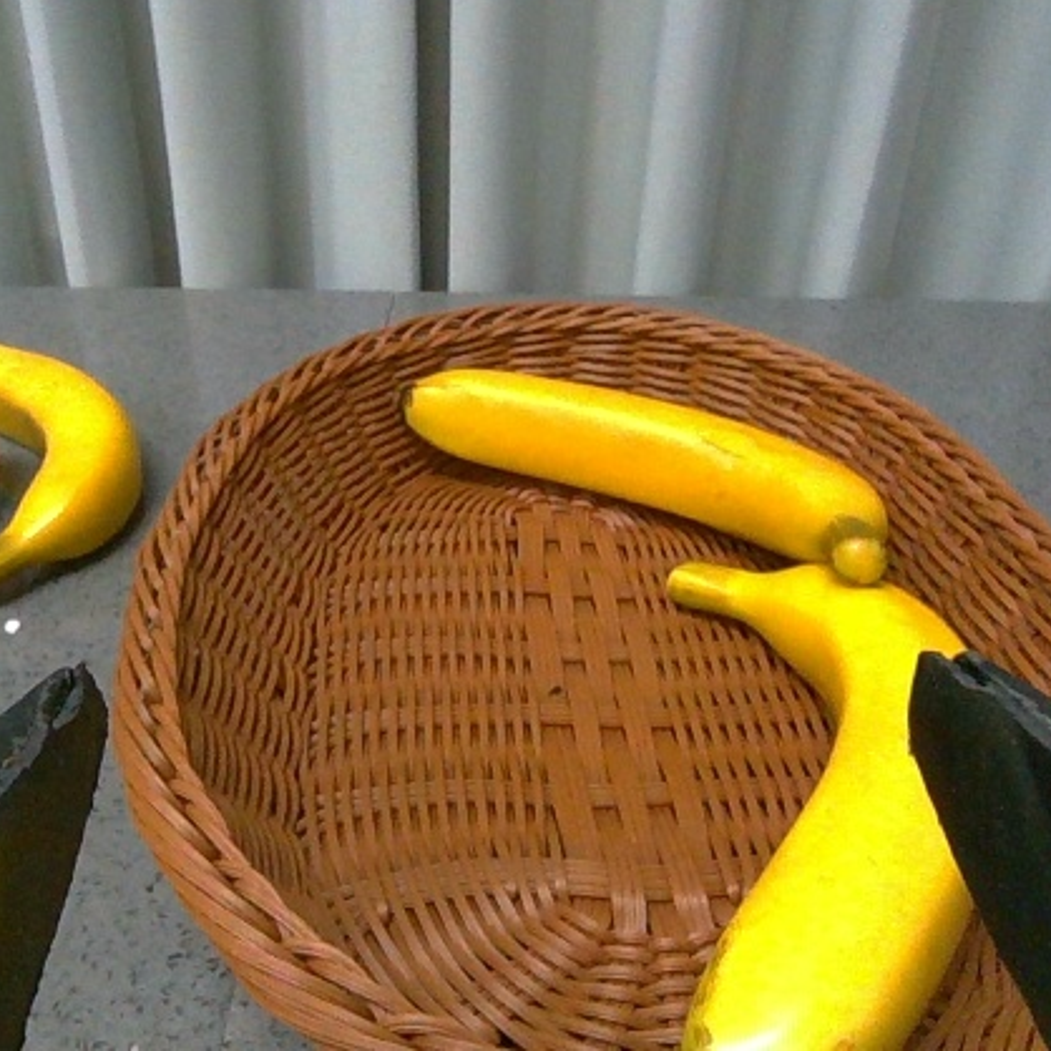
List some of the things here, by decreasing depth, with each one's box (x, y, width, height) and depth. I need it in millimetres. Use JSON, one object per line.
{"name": "yellow banana", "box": [402, 370, 486, 213], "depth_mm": 323}
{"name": "yellow banana", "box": [666, 563, 307, 488], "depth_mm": 197}

